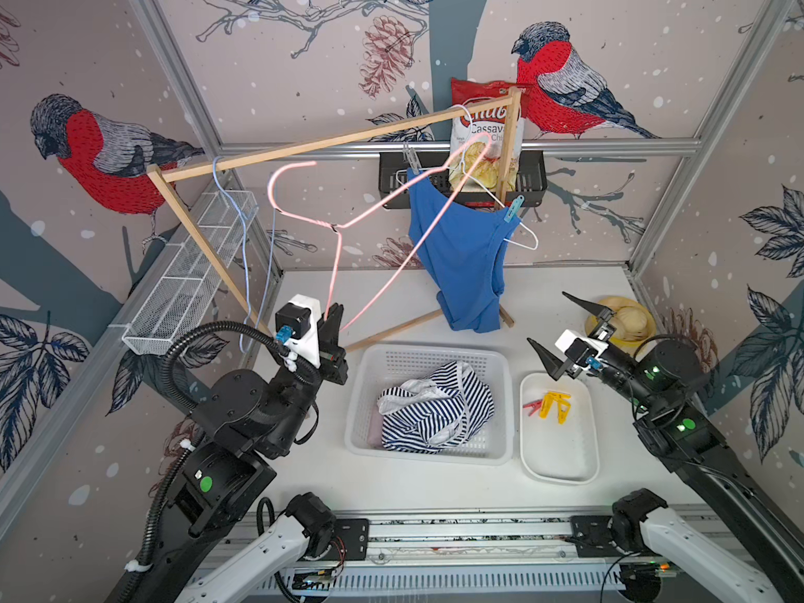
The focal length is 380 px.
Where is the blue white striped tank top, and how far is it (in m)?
(443, 411), 0.777 m
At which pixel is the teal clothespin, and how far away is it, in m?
(514, 206), 0.709 m
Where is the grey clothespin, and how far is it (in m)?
(416, 165), 0.817 m
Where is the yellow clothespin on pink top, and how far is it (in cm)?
(563, 405), 93.4 cm
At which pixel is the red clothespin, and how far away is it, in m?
(534, 406), 0.922 m
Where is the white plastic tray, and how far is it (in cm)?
(567, 452), 86.4 cm
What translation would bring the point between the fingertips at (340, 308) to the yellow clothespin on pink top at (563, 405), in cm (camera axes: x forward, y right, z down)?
37.7, 45.6, 24.9
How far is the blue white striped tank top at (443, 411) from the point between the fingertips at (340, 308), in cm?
34.5
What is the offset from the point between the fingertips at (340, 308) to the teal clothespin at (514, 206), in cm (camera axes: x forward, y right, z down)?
15.1, 28.7, -18.8
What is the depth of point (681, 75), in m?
0.84
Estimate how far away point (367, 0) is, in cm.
75.3
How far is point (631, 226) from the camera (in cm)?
120.8
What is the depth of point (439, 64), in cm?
84.3
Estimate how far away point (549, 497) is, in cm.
79.5
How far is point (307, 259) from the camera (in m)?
1.25
